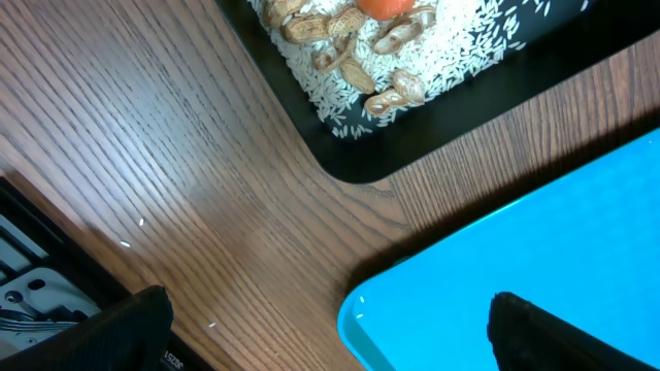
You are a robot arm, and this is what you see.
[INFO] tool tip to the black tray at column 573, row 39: 0.183 m
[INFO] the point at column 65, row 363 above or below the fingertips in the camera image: below
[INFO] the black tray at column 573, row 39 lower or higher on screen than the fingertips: higher
